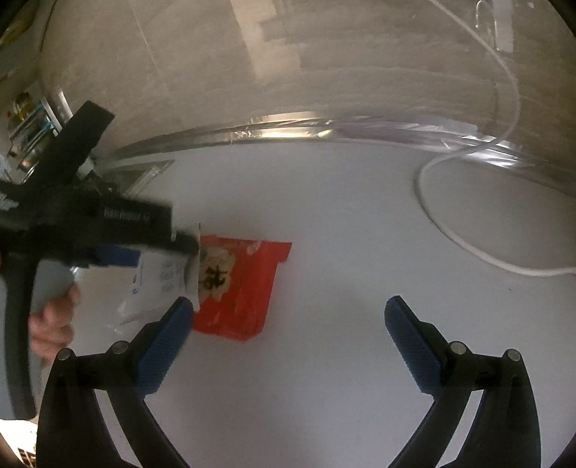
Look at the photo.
### Can you tell if the spot at x=268, y=117 is more than 200 millimeters away from the camera?
yes

### Which of these is closer to the viewer: the spot at x=360, y=42 or the spot at x=165, y=275?
The spot at x=165, y=275 is nearer.

### How far into the scene is the spot at x=139, y=74, counting from the camera?
The depth is 315 millimeters.

### Quick one: the spot at x=218, y=229 or the spot at x=268, y=160, which is farther out from the camera?
Looks like the spot at x=268, y=160.

### Where along the depth axis is the spot at x=235, y=41, counting from the camera?
About 225 millimeters.

